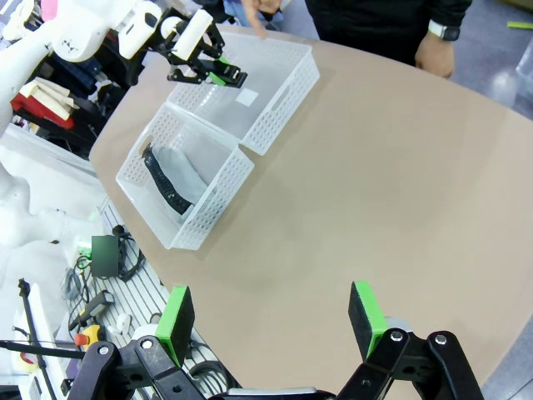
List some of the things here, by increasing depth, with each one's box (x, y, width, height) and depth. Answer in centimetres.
- black wristwatch: [428, 20, 33, 22], 42.8 cm
- white plastic basket: [168, 32, 152, 123], 58.4 cm
- white plastic basket: [116, 103, 138, 147], 58.9 cm

